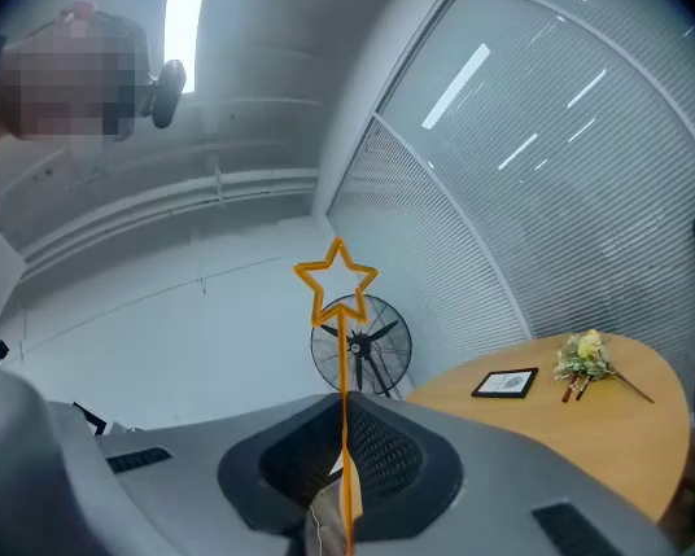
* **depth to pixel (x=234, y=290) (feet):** 5.3
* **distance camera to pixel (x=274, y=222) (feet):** 6.9
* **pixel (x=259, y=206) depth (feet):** 7.0
